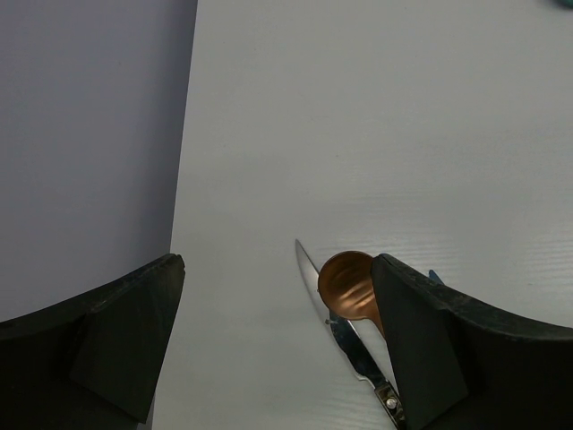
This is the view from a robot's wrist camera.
The spot at pixel (x=234, y=84) from the spot at pixel (x=377, y=364), distance? Give it in meters. Digits only.
Answer: 0.275
Looking at this photo, what's the depth of the spot at pixel (x=477, y=181)? Give it in meters. Digits only.
Answer: 0.245
How far away does the spot at pixel (x=234, y=84) sit from the point where this was shot? Give it in meters. Digits only.
Answer: 0.338
If you stretched a string from the spot at pixel (x=477, y=181) straight to the spot at pixel (x=272, y=187), how long would it be? Give it in meters. Digits only.
Answer: 0.156
Quick check: how far is the spot at pixel (x=50, y=94) from the spot at pixel (x=336, y=31)? Give it in meters. Digits only.
Answer: 0.339
Tell me which of the spot at pixel (x=377, y=364) and the spot at pixel (x=336, y=31) is more distant from the lens.
Answer: spot at pixel (x=336, y=31)
Tell me how far into the scene the spot at pixel (x=272, y=187) sits, measured from the camera. Give it in meters. Digits only.
Answer: 0.299
